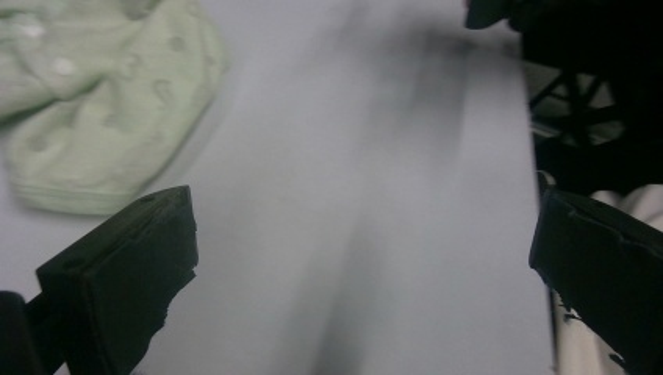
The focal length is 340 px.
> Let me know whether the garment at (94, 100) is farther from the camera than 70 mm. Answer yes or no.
Yes.
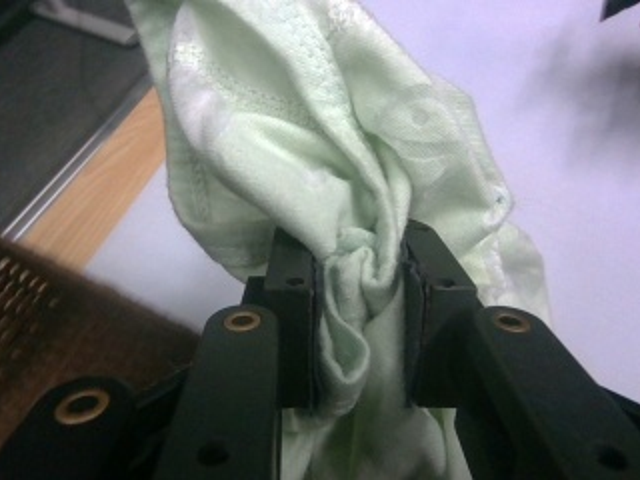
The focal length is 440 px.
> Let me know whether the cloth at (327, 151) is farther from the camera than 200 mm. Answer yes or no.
No.
